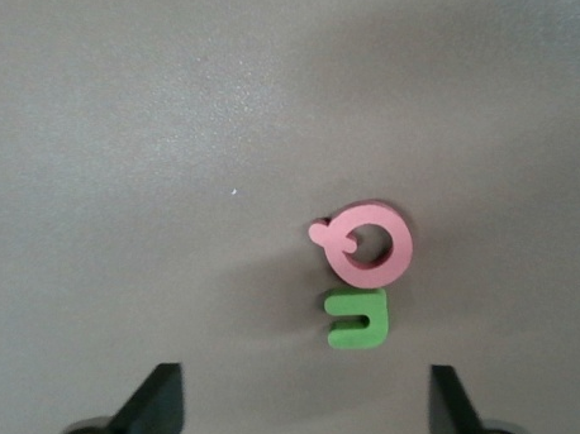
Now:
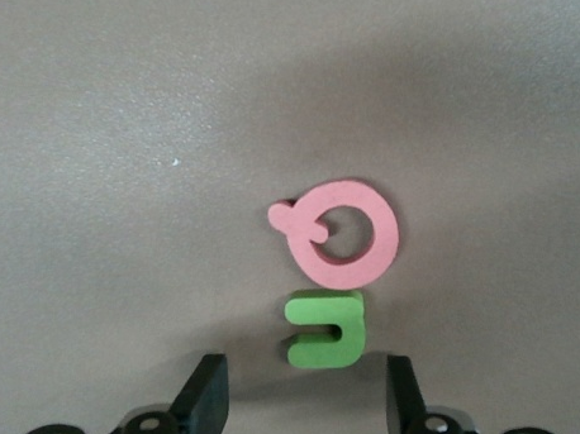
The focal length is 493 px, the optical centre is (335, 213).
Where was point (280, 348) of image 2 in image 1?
[321, 333]
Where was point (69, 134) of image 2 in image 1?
[150, 171]
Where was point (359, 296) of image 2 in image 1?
[382, 292]
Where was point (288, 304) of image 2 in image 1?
[326, 300]
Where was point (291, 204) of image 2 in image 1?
[327, 223]
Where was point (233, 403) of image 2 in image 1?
[285, 375]
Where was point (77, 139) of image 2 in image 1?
[157, 175]
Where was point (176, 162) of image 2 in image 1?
[235, 192]
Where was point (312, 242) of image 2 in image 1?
[344, 252]
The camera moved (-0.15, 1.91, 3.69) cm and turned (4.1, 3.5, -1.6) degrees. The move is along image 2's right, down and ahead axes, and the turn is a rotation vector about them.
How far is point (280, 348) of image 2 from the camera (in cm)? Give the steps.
In image 1: (321, 333)
Lens distortion: small
Corrected for the turn = (321, 333) rotated by (-4.1, -3.5, 1.6) degrees = (286, 371)
Shift in y = 371 - 348 = 23 px
Pixels from centre = 371 - 213 = 158 px
Depth = (focal length × move down - pixels from centre × move ahead) / shift = (493 × 1.91 - 158 × 3.69) / 23 = (941.63 - 583.02) / 23 = 358.61 / 23 = 15.6 cm
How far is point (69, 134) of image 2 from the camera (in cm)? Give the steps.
In image 1: (150, 171)
Lens distortion: small
Corrected for the turn = (150, 171) rotated by (-4.1, -3.5, 1.6) degrees = (116, 200)
Shift in y = 200 - 134 = 66 px
Pixels from centre = 200 - 213 = -13 px
Depth = (focal length × move down - pixels from centre × move ahead) / shift = (493 × 1.91 - (-13) × 3.69) / 66 = (941.63 - (-47.97)) / 66 = 989.6 / 66 = 15.0 cm
